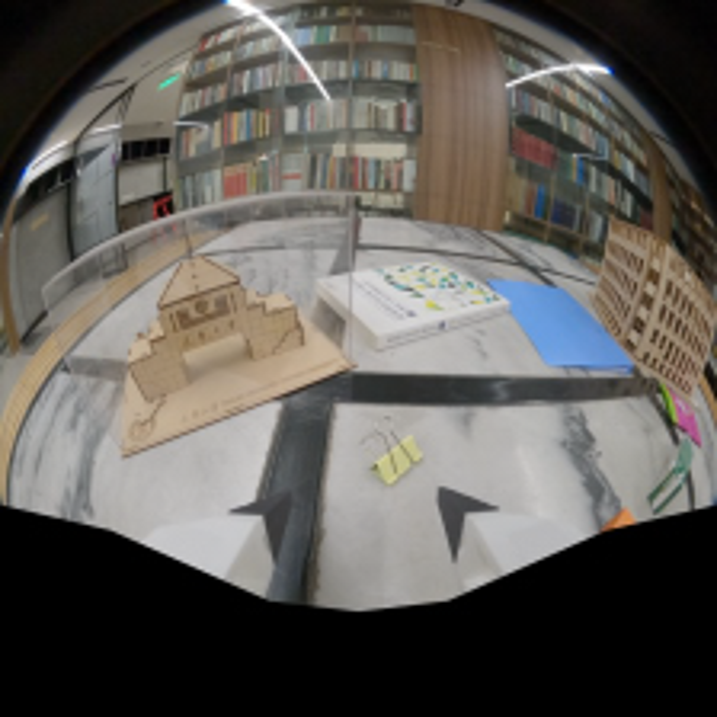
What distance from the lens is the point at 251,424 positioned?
0.805 ft

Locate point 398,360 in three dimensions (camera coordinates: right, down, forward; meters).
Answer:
(0.047, 0.000, 0.330)

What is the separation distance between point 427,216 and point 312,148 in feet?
3.192

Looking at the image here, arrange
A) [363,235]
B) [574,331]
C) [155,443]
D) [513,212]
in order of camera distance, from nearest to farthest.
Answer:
[155,443]
[574,331]
[363,235]
[513,212]

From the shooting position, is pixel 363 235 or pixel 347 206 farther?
pixel 363 235

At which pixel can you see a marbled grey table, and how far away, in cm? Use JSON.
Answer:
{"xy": [145, 465], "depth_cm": 18.9}

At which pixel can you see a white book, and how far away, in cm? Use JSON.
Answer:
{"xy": [420, 299], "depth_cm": 41.8}

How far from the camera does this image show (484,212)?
172.3 centimetres

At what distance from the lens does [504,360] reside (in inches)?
13.19

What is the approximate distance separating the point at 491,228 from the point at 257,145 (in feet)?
6.141

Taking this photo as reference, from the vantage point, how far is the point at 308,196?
0.262 m

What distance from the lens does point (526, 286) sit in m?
0.542

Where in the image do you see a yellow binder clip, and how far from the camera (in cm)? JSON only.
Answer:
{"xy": [395, 459], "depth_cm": 20.7}

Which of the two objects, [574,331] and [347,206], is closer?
[347,206]

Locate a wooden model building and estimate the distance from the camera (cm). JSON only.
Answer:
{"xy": [212, 340], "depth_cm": 27.0}

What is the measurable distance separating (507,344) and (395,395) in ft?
0.678

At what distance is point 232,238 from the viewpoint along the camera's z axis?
0.805ft

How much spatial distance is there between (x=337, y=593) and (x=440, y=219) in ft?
6.971

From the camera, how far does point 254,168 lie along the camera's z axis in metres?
1.578

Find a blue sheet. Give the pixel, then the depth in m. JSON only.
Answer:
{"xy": [561, 324], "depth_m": 0.411}

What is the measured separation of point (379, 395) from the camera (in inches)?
11.10

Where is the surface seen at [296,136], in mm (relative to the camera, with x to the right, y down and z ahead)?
(-443, -1593, 1454)
